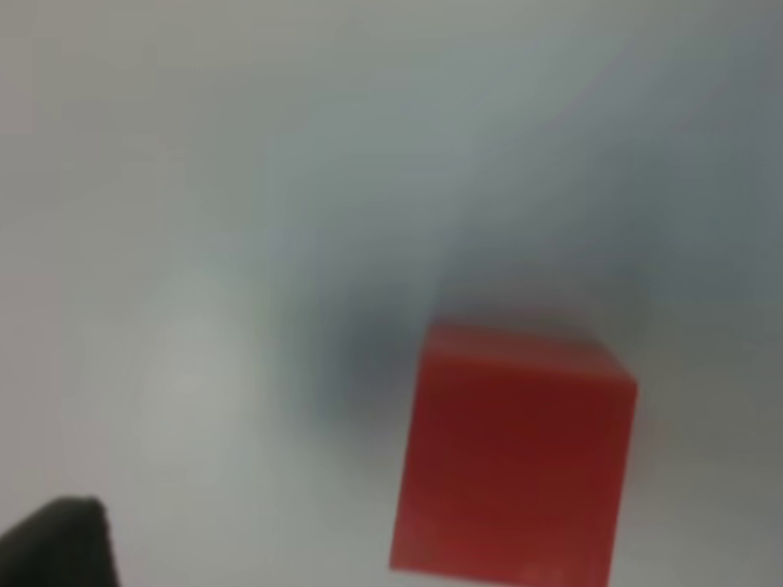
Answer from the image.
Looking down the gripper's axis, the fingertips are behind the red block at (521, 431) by 0.04m.
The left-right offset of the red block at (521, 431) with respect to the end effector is 0.01m to the right.
